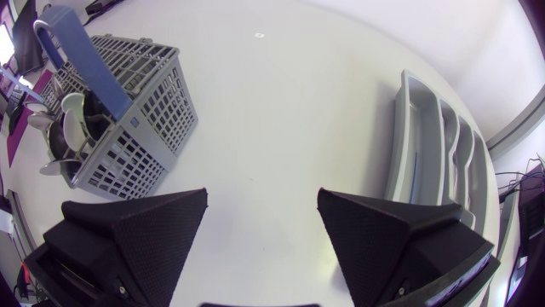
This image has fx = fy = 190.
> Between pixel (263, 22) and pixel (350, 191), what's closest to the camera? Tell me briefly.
Should be pixel (350, 191).
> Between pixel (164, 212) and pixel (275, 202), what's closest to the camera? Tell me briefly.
Should be pixel (164, 212).
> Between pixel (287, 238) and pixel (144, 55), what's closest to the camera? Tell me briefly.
Should be pixel (144, 55).
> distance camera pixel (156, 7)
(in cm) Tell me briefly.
It's roughly 44.6 centimetres from the lens.
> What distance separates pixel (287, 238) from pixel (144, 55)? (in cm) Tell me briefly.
Straight line: 23.4 centimetres.
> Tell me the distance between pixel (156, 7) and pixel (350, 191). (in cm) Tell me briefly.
Roughly 72.6 centimetres in a straight line.
